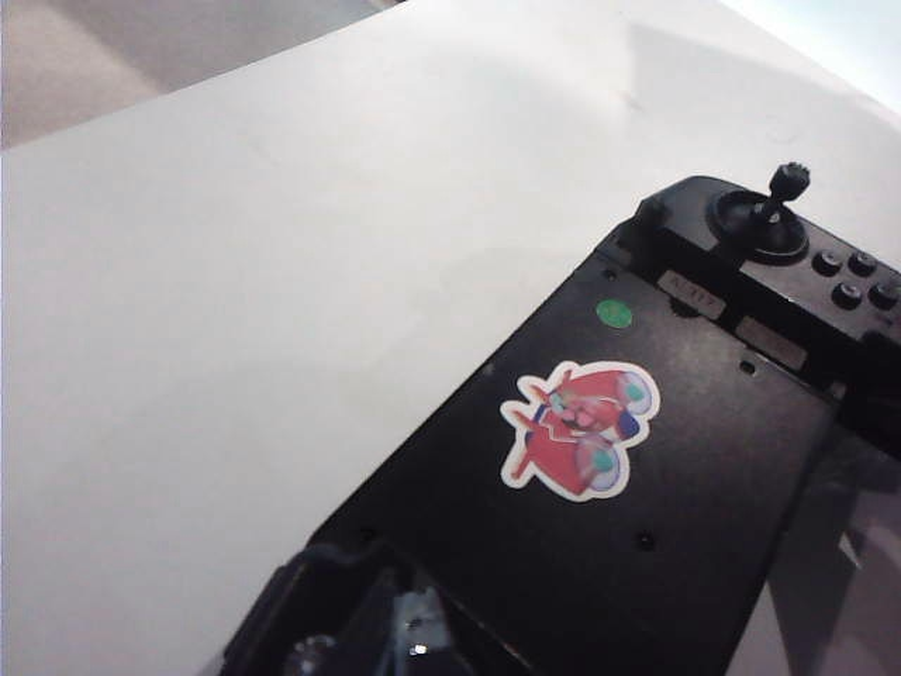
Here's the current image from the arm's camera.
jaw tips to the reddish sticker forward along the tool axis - 0.063m.
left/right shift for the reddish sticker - 0.037m to the right.
